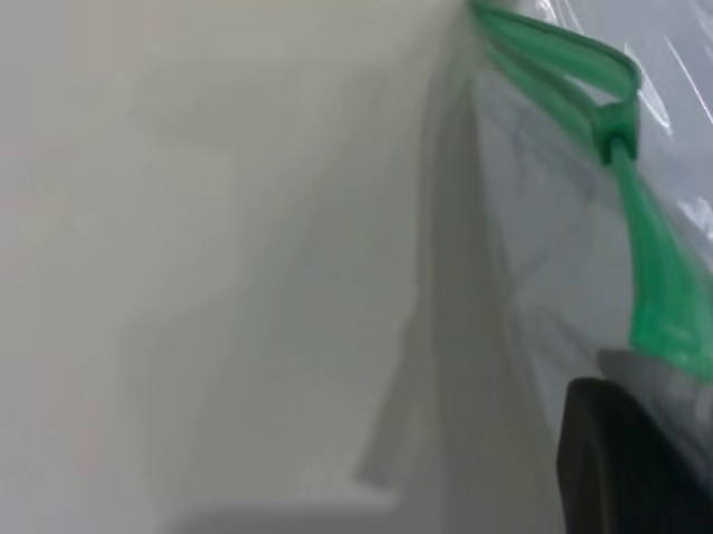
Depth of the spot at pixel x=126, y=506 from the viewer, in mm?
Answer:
210 millimeters.
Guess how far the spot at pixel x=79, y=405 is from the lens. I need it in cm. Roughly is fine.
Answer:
22 centimeters.
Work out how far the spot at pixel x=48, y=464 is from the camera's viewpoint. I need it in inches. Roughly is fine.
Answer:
8 inches.
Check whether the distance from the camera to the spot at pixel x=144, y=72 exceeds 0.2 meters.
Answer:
Yes.
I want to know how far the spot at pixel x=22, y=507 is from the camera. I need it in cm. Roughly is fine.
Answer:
20 centimeters.
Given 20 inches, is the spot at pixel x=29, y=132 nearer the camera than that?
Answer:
Yes.
